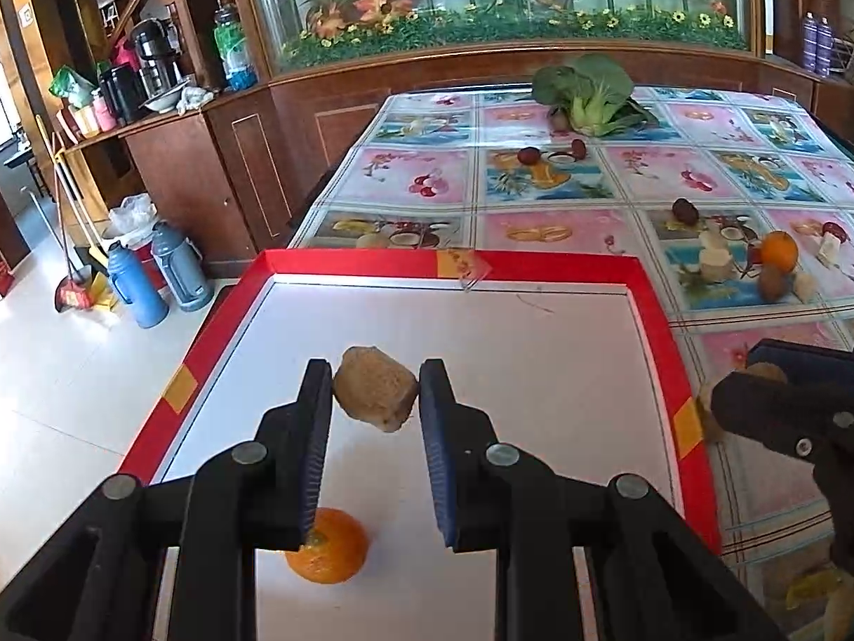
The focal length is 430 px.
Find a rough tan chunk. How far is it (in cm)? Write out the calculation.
Location: (375, 390)
Endpoints: (361, 420), (389, 357)
Size in the image = sqrt((389 - 361)**2 + (420 - 357)**2) = 69 px
Physical size ~ 2.0 cm
Distance from the camera = focal length * physical size / size in the image = 430 * 2.0 / 69 = 12.5 cm
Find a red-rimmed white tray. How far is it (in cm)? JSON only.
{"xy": [561, 345], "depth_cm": 22.8}
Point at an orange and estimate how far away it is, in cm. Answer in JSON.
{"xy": [332, 554], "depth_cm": 13.3}
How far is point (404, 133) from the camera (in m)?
0.556
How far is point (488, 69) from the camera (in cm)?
120.6
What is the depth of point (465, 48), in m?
1.191
